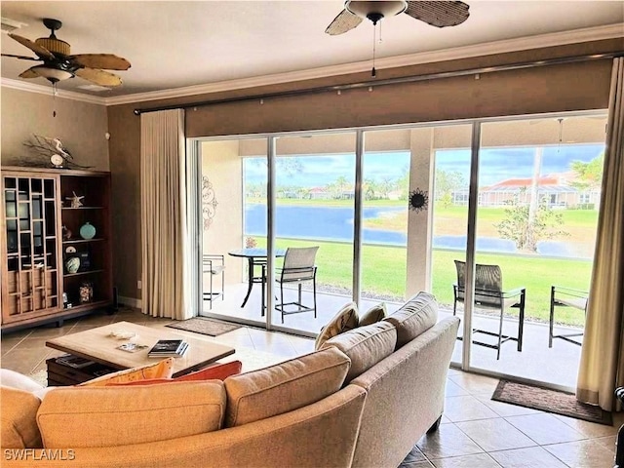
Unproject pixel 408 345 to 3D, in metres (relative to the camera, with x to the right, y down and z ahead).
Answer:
(0.49, 0.57, 2.29)

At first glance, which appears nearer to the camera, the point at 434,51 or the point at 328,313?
the point at 434,51

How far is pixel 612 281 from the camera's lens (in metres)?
3.19

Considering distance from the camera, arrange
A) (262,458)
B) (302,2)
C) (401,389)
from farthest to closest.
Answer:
(302,2), (401,389), (262,458)

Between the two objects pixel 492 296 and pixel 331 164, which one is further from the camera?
pixel 331 164

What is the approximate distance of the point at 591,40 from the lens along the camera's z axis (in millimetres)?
3285

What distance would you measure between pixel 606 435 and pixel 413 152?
270 centimetres

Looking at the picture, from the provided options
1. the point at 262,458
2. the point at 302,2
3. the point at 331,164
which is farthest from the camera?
the point at 331,164

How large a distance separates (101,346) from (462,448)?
2.47 m

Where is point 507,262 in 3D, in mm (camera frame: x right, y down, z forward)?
(1750, 257, 3990)

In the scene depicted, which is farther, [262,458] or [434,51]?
[434,51]

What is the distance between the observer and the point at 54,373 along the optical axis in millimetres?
3146

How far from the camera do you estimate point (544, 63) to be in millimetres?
3396

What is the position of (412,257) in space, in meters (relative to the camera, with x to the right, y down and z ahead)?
(1.00, 0.24, 4.41)

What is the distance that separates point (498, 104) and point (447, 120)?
1.40 feet

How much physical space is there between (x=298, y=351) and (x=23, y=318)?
2.97m

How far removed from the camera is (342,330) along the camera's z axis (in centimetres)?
249

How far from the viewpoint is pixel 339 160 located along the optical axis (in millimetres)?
4688

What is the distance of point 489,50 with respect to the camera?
11.9ft

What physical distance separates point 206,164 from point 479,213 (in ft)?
11.1

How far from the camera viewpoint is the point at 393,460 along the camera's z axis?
2219mm

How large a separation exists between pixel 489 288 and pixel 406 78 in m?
2.01

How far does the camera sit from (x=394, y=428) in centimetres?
216
